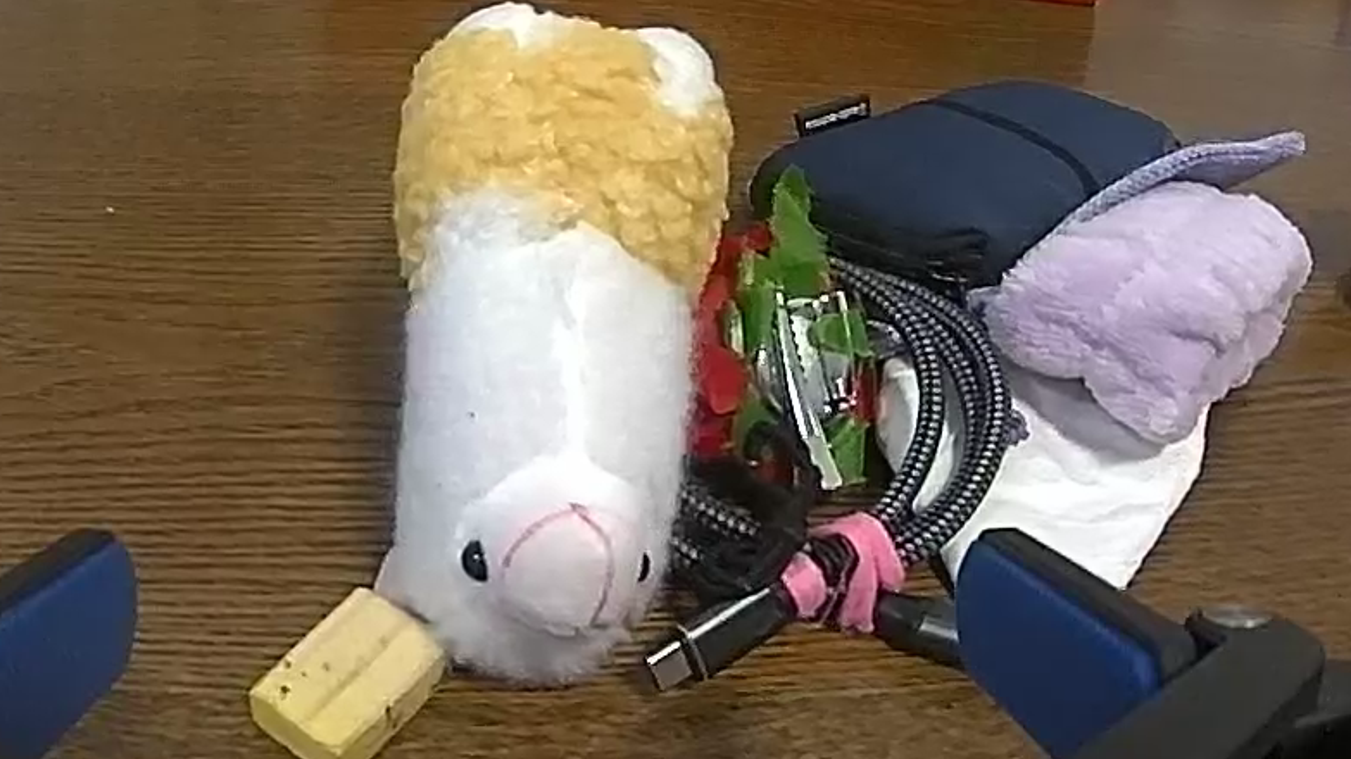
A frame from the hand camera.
The real width of the white plush toy @ <558, 188> is roughly 48 millimetres.
At full length, the white plush toy @ <558, 188> measures close to 114 millimetres.
The distance from the camera to the small yellow block @ <366, 664> comes out to 213 millimetres.
Going straight from the small yellow block @ <366, 664> to the white plush toy @ <558, 188> covers 89 millimetres.
